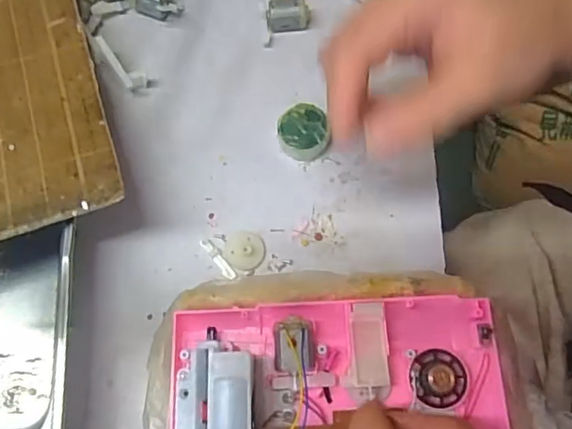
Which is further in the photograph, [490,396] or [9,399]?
[9,399]

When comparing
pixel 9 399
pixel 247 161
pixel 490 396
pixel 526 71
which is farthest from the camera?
pixel 247 161

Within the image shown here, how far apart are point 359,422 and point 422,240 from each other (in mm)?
146

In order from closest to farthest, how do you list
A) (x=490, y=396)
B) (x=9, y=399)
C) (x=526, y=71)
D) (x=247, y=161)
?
(x=526, y=71)
(x=490, y=396)
(x=9, y=399)
(x=247, y=161)

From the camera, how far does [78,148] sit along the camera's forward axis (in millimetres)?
291

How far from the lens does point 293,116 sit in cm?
33.4

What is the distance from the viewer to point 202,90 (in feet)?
1.18

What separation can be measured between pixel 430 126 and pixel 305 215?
116 mm

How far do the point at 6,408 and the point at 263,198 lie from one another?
186mm

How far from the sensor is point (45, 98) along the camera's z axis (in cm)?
30.9

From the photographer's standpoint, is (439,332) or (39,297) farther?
(39,297)

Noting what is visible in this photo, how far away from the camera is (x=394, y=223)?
32.8 cm

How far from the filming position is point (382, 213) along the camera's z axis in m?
0.33

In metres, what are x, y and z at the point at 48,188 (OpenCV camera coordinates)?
(-0.126, -0.014, 0.279)

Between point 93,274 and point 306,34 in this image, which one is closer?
point 93,274

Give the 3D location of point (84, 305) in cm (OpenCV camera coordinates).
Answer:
(-11.9, 5.4, 31.1)

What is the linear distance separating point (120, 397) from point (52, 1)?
0.25 meters

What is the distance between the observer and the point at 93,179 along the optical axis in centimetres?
28.0

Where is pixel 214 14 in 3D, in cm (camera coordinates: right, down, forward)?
(-5.1, -14.4, 37.8)

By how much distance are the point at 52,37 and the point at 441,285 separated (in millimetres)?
280

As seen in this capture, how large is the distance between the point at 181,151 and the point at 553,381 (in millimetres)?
288

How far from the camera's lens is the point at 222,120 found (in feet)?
1.16

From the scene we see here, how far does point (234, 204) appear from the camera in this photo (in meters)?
0.33
